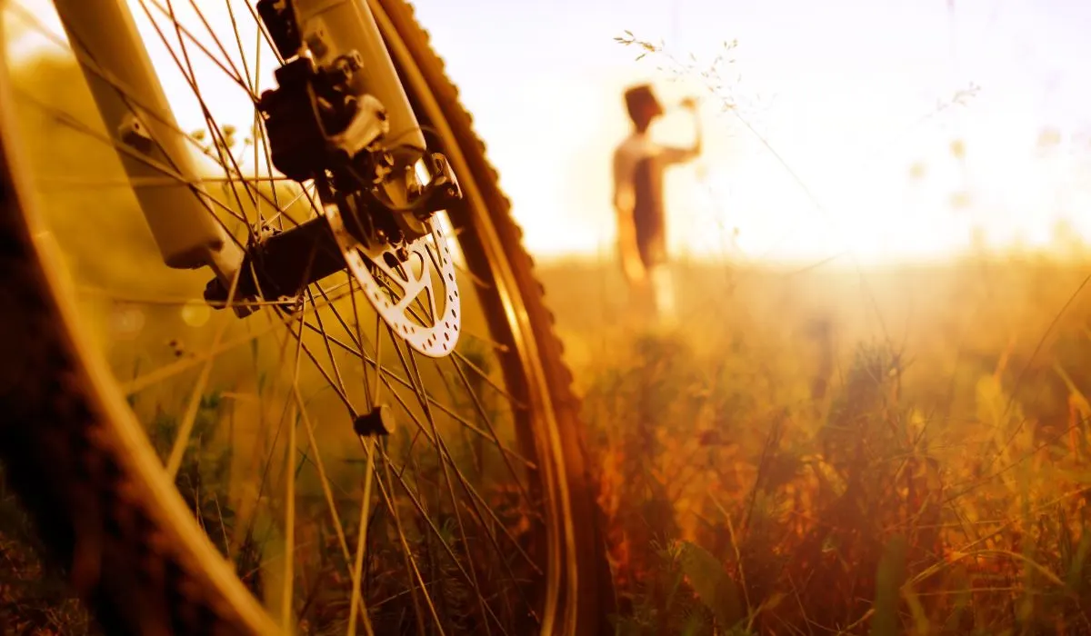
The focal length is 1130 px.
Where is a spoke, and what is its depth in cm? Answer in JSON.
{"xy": [430, 400], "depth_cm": 90.6}
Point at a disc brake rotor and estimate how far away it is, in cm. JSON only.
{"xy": [407, 286], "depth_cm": 86.2}
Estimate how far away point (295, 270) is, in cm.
80.6
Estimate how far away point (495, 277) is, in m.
1.024
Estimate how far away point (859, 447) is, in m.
0.987
